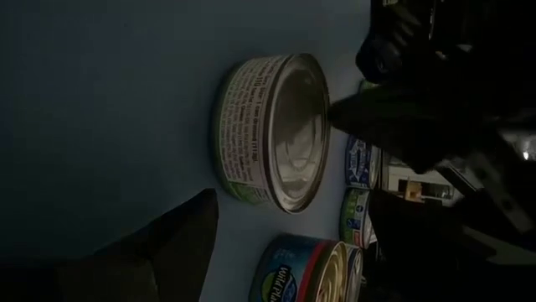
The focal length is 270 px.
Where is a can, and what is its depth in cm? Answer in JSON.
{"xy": [270, 127], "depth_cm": 11.6}
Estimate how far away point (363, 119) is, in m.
0.152
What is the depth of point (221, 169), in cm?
13.3
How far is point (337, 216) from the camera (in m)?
0.365
